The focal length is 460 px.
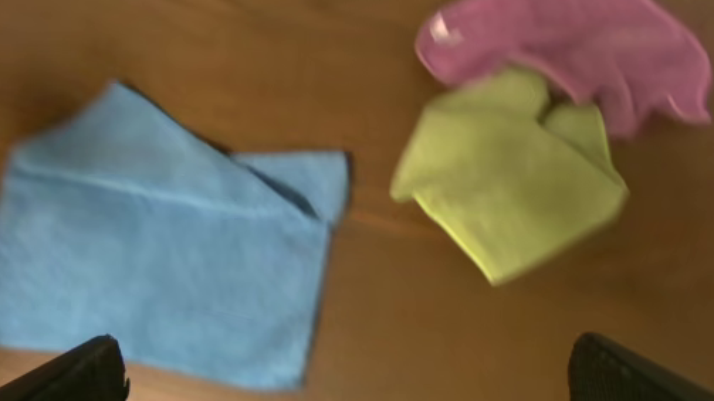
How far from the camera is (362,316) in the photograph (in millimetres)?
408

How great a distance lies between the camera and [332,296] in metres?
0.412

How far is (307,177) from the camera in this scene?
43.9cm

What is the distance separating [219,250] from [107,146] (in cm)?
15.6

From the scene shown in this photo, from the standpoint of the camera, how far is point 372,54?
48.4cm

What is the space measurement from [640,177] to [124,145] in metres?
0.507

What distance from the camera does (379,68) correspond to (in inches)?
18.90

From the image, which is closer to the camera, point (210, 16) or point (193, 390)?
point (193, 390)

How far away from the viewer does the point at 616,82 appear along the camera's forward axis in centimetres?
43.2

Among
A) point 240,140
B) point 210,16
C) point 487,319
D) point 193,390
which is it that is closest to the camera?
point 193,390

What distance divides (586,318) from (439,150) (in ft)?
0.655

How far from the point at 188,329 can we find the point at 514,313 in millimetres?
289

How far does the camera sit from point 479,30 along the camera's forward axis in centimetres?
46.2

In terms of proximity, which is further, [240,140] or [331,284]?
[240,140]

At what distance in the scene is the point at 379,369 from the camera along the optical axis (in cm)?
39.6

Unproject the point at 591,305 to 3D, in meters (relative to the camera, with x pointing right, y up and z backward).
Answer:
(0.210, -0.095, -0.421)

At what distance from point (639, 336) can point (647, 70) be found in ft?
0.808

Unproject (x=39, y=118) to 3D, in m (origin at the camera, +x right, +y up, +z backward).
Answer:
(-0.319, 0.083, -0.446)

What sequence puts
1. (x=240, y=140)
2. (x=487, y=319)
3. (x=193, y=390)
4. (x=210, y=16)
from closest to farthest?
(x=193, y=390) → (x=487, y=319) → (x=240, y=140) → (x=210, y=16)

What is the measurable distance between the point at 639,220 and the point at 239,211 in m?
0.379

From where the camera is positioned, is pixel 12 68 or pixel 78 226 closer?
pixel 78 226

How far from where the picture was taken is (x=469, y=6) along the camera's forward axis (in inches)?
18.70

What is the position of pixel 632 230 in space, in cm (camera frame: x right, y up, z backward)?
(26.0, -2.8, -44.3)
